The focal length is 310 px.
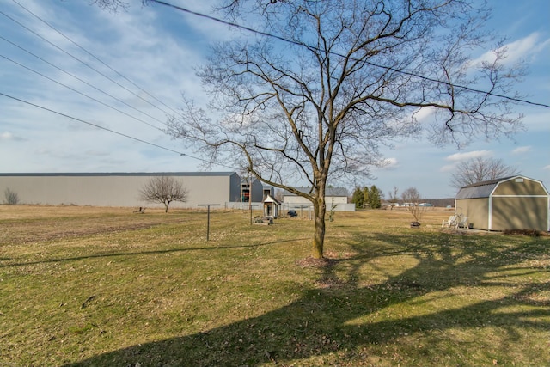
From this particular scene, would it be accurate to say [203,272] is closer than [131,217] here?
Yes

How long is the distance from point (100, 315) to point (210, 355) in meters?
2.19

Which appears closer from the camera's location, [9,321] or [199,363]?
[199,363]

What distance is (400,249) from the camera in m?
10.7

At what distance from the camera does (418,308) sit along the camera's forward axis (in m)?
5.02

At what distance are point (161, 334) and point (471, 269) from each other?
25.0ft

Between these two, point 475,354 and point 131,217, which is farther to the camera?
point 131,217

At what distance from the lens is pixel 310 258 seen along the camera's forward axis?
8406mm

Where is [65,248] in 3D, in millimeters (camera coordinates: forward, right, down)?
(10125, -6832, 2132)

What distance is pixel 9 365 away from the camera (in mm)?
3242

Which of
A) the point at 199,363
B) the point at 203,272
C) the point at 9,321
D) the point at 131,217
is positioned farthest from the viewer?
the point at 131,217

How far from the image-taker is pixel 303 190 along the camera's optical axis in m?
58.3

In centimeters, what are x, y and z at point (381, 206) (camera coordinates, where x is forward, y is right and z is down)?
(7488, 2563, 560)

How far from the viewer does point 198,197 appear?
57750 millimetres

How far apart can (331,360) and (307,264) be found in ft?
14.9

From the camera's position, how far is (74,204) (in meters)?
61.6

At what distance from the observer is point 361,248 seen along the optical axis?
10.6 m

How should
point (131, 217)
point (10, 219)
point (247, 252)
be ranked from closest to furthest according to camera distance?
1. point (247, 252)
2. point (10, 219)
3. point (131, 217)

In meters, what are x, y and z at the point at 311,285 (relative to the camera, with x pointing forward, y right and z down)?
(6.22, 0.73, 2.05)

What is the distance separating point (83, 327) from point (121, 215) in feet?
104

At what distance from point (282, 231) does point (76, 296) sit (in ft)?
37.7

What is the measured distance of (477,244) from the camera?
1263 centimetres

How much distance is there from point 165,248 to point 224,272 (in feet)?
13.1
